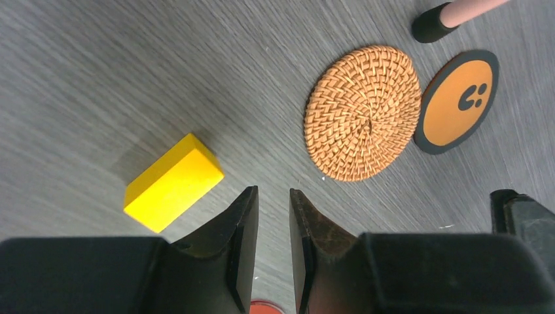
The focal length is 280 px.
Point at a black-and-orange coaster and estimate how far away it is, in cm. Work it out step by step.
Location: (459, 94)
Edge pixels: (424, 150), (490, 51)
Apparent size = sqrt((490 - 424)^2 + (150 - 51)^2) = 119 px
Real size ≈ 9.2 cm
Depth = focal length * real size / apparent size = 280 * 9.2 / 119 = 21.6 cm
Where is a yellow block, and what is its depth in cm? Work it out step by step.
Location: (180, 178)
Edge pixels: (152, 164), (189, 207)
Apparent size = sqrt((189 - 152)^2 + (207 - 164)^2) = 57 px
Real size ≈ 3.2 cm
Depth = focal length * real size / apparent size = 280 * 3.2 / 57 = 15.7 cm
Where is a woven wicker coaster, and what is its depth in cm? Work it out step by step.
Location: (363, 108)
Edge pixels: (314, 161), (411, 64)
Apparent size = sqrt((411 - 314)^2 + (161 - 64)^2) = 137 px
Real size ≈ 9.6 cm
Depth = focal length * real size / apparent size = 280 * 9.6 / 137 = 19.6 cm
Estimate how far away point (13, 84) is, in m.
0.128
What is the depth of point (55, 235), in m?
0.162
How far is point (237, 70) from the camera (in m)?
0.162
